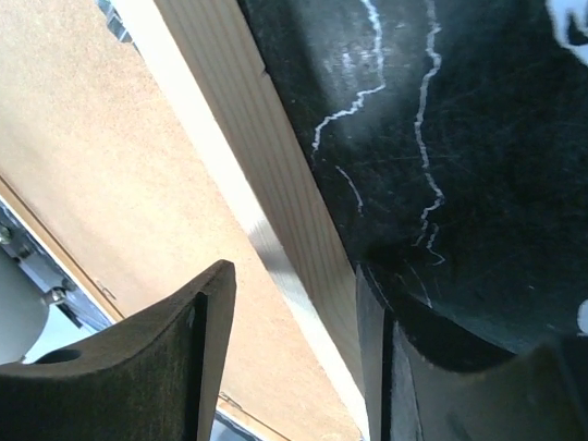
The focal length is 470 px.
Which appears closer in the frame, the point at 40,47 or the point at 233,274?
the point at 233,274

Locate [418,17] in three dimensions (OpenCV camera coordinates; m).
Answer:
(0.023, -0.037, 0.084)

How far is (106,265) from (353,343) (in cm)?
23.6

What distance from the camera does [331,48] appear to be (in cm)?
10.1

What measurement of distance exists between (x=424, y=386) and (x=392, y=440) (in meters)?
0.030

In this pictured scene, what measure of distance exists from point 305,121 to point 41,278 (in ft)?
2.396

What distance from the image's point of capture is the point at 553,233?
3.78 inches

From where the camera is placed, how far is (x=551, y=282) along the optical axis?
106 mm

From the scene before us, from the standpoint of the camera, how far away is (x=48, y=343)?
866mm

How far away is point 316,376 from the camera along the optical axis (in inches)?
8.98

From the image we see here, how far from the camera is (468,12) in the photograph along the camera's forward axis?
0.077 metres

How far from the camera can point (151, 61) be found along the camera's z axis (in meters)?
0.111

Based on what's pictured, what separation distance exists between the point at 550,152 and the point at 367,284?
5.4 centimetres

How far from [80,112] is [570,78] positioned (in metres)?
0.175

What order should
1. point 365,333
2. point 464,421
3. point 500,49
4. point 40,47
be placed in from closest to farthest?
point 464,421
point 500,49
point 365,333
point 40,47

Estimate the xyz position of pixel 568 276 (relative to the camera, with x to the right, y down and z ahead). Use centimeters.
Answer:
(6.1, 1.2, 10.1)

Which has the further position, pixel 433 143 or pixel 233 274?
pixel 233 274

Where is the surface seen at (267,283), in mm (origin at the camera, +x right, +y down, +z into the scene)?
(-10, 25, 191)

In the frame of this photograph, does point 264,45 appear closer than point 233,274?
Yes

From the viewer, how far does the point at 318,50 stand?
10.4 centimetres

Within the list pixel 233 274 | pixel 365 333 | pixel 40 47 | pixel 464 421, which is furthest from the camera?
pixel 40 47

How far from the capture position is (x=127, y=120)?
0.555 ft

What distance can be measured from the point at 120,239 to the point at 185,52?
7.60 inches
